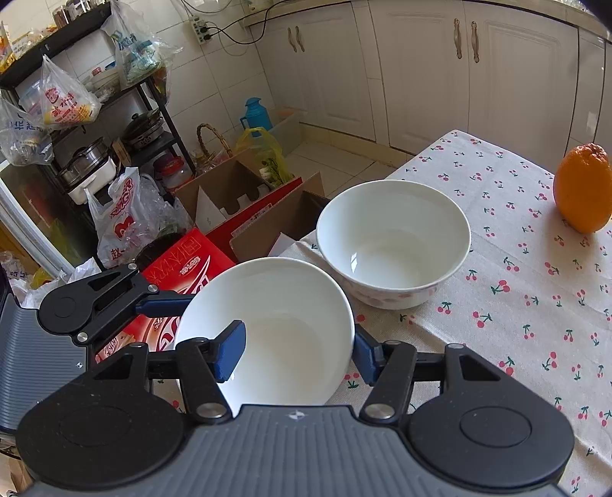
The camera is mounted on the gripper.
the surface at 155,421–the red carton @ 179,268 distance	0.501 meters.
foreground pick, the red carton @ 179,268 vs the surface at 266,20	The red carton @ 179,268.
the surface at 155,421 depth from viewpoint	0.049 meters.
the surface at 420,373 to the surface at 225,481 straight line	0.075 meters.
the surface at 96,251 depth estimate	1.050 meters.
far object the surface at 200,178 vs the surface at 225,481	The surface at 200,178.
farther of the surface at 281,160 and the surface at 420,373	The surface at 281,160.
